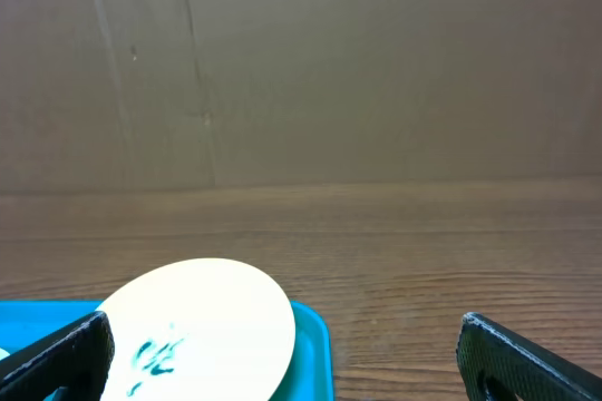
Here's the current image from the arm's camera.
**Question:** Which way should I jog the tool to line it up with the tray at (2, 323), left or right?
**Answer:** Left.

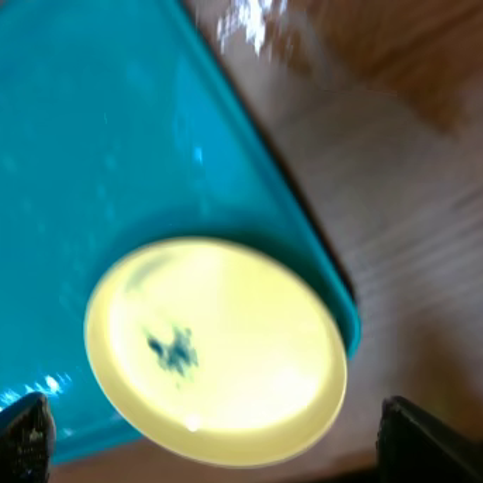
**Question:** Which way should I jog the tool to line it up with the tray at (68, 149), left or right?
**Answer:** Left.

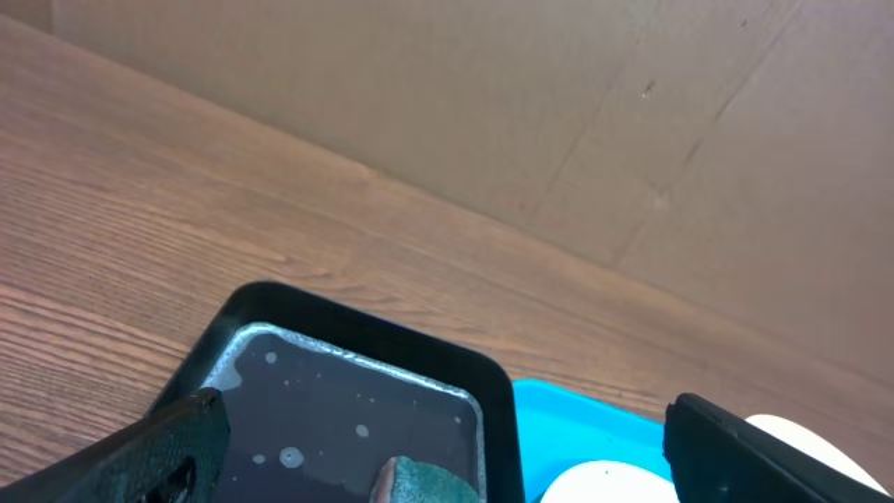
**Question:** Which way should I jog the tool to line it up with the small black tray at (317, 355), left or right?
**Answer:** Left.

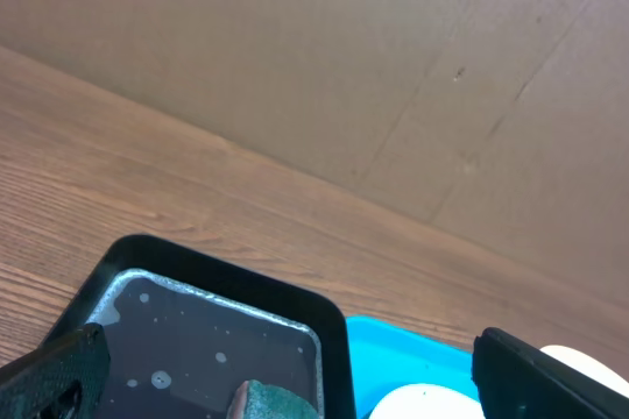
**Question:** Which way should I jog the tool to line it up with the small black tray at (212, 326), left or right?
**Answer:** Left.

